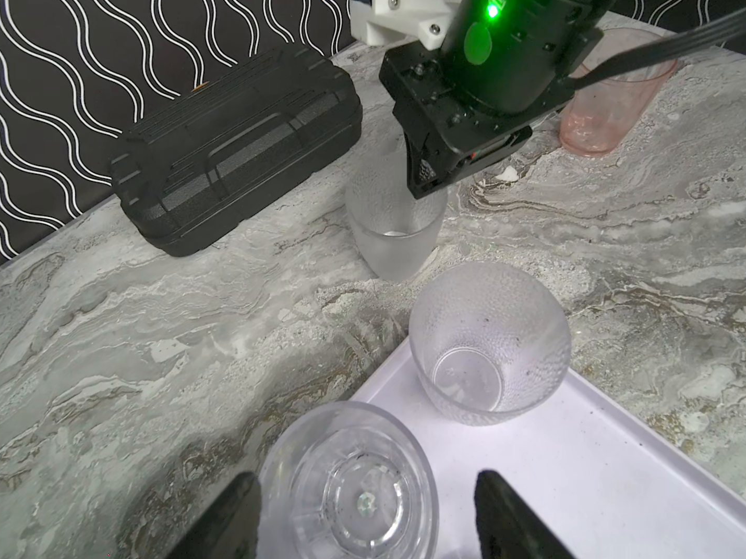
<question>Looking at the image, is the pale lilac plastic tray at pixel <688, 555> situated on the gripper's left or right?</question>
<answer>The answer is right.</answer>
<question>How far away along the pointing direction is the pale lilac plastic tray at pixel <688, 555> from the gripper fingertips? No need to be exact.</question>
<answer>2 inches along the approach axis.</answer>
